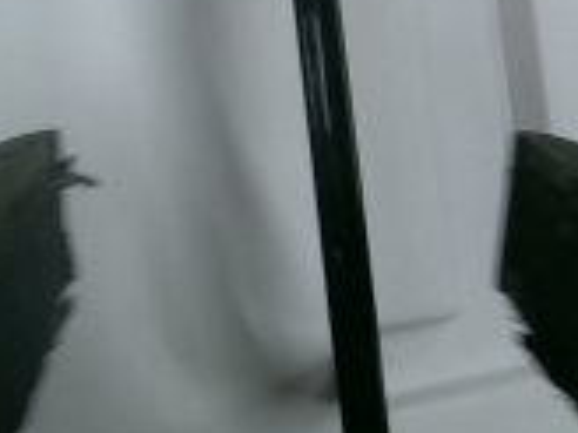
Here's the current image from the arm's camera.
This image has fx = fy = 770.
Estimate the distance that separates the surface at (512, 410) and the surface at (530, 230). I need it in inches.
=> approximately 4.7 in
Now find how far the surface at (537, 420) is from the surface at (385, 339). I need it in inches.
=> approximately 1.9 in
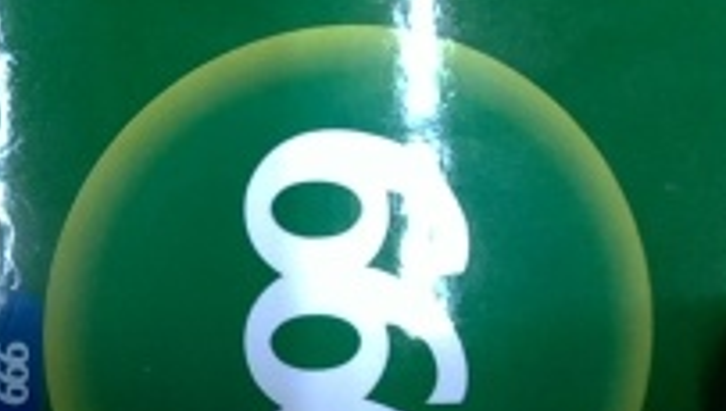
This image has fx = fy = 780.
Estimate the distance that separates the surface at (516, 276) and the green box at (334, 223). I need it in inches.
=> approximately 0.7 in
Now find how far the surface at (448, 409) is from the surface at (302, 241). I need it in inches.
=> approximately 0.8 in
